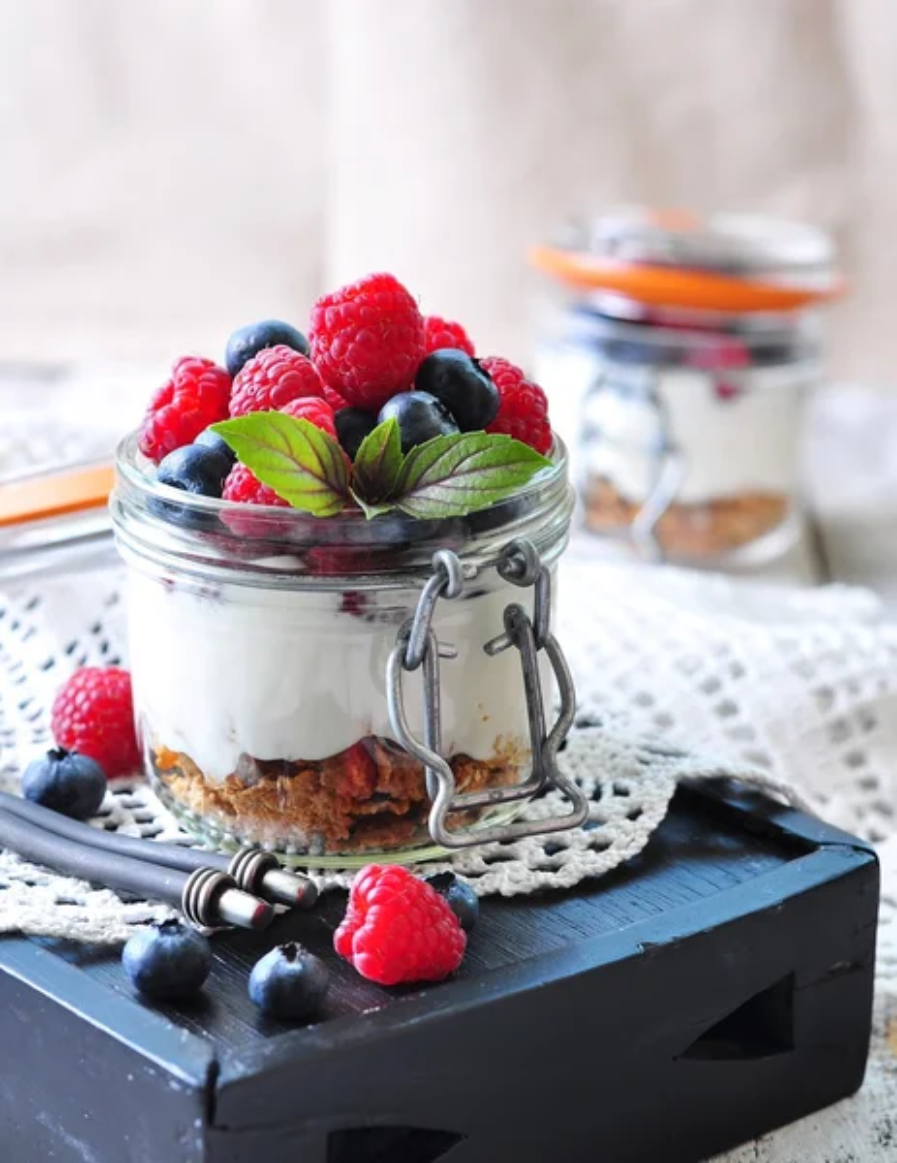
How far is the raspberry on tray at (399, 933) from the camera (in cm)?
55.6
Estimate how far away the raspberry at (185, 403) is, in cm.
59.8
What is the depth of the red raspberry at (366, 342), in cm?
58.6
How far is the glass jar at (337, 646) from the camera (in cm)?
58.1
